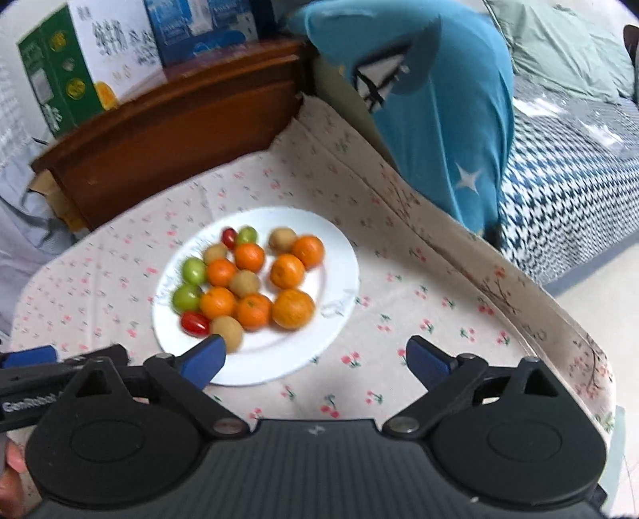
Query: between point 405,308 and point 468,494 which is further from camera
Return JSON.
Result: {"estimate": "point 405,308"}
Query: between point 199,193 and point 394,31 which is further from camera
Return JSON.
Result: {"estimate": "point 199,193"}
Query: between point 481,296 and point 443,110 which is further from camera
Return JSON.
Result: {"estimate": "point 481,296"}
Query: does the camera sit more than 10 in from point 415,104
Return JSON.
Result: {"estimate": false}
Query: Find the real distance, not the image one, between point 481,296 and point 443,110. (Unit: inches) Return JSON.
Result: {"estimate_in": 5.8}
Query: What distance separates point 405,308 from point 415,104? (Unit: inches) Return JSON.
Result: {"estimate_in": 6.4}
